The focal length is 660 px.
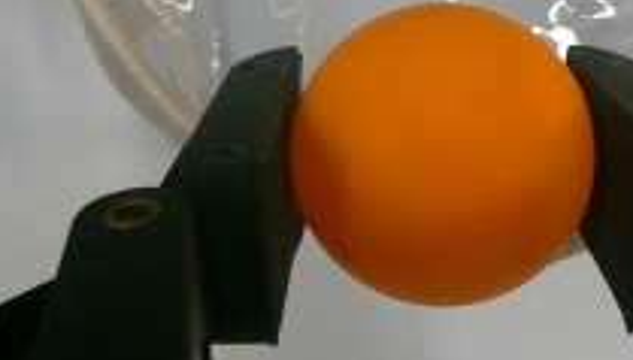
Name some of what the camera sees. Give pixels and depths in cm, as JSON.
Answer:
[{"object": "orange ball", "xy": [437, 155], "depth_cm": 8.4}]

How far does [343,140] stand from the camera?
90mm

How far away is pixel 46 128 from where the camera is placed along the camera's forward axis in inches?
13.89

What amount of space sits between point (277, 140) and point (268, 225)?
1.2cm

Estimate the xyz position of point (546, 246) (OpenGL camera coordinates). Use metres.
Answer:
(0.031, -0.009, -0.087)

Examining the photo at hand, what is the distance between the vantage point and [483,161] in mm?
83

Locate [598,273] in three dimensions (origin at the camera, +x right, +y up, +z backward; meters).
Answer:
(0.132, -0.044, -0.300)

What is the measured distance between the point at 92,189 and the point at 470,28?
0.951 ft

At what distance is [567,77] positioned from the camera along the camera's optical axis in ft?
0.303

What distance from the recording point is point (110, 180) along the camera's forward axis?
0.347 metres

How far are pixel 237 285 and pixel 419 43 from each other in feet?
0.135

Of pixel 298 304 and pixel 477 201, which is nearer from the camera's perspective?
pixel 477 201

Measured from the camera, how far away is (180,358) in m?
0.057

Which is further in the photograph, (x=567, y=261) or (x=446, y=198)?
(x=567, y=261)

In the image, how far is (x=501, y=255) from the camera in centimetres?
8.6

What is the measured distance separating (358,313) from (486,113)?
249 millimetres

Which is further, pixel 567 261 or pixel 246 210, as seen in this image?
pixel 567 261

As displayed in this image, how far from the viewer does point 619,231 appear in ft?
0.276
